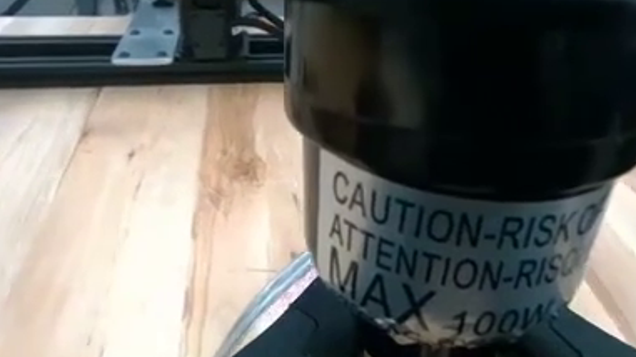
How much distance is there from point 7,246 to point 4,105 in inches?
5.75

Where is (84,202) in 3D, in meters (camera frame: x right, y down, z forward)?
(-0.130, 0.013, 0.316)

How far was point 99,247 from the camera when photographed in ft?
0.95

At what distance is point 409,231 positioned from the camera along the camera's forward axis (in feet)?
0.19

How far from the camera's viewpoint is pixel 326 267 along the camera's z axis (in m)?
0.07

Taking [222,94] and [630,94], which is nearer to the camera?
[630,94]

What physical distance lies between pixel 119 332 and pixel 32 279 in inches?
2.30

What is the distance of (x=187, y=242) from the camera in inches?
11.47

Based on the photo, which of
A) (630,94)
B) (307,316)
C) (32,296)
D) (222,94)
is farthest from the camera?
(222,94)

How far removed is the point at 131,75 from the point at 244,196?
0.17 m

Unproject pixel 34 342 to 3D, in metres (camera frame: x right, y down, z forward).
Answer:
(-0.122, 0.071, 0.246)

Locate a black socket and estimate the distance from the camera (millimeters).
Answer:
(473, 199), 55 millimeters

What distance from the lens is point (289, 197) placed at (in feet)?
1.05

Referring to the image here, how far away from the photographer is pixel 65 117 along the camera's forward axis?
1.256ft

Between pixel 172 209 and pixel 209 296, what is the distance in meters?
0.07

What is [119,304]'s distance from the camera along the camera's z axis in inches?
10.28

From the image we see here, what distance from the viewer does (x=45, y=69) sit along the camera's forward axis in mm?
416

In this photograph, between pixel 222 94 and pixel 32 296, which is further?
pixel 222 94
